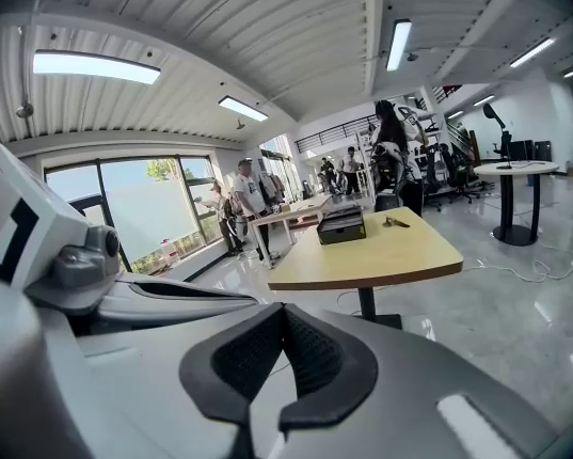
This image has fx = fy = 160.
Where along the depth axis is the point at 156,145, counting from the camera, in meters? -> 10.569 meters
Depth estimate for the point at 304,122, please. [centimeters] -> 1624.7 centimeters
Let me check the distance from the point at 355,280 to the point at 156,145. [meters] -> 16.704 meters
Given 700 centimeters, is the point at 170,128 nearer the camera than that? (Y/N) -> N
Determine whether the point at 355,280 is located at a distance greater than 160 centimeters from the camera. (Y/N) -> Y
